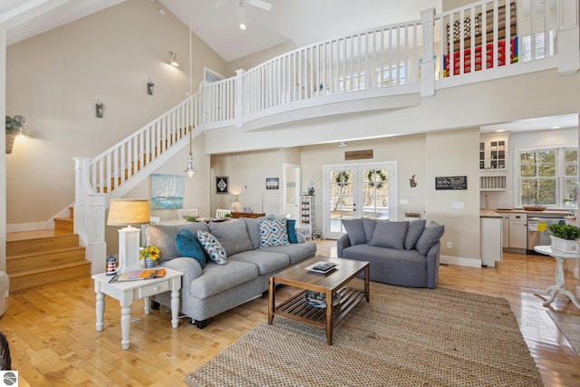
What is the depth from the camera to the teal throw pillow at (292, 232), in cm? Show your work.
Edge pixels: (290, 219), (293, 243)
Actual size across the line of sight ≈ 38.7 cm
Size in pixels = √((293 − 290)² + (243 − 219)²) = 24 px
Focal length ≈ 280 px
Depth = focal length × actual size ÷ size in pixels = 280 × 38.7 ÷ 24 = 451.5 cm
